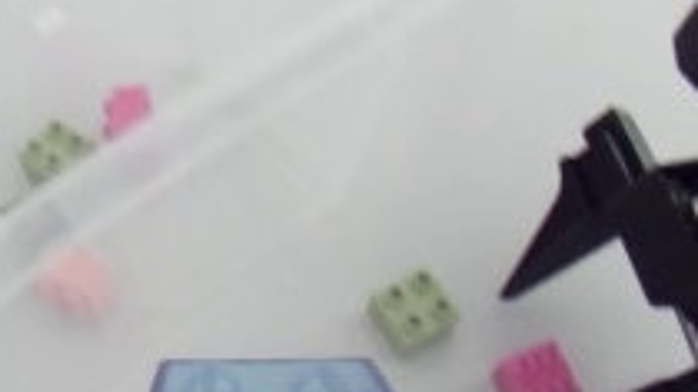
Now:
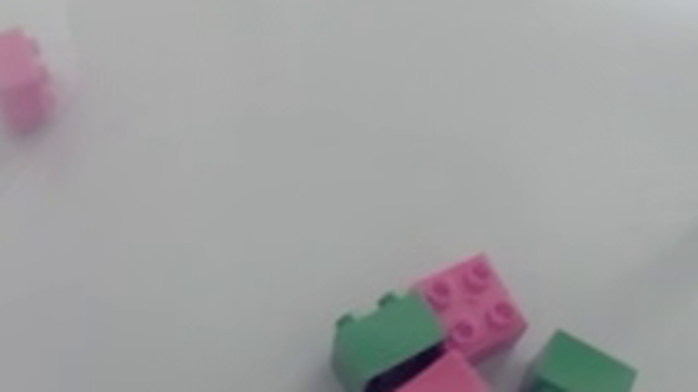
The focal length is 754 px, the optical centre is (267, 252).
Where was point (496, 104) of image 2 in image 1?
[652, 329]
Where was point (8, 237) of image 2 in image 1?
[248, 292]
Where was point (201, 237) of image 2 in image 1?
[398, 353]
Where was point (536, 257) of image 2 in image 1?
out of view
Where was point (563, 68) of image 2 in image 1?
out of view
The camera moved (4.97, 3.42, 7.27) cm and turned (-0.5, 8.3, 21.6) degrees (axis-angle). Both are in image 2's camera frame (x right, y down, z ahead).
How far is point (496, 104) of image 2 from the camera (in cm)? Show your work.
Match in image 1: (652, 329)
Lens distortion: too large to triangulate
Depth: about 31.4 cm
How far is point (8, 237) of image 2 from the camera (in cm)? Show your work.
Match in image 1: (248, 292)
Lens distortion: too large to triangulate
Depth: about 29.0 cm
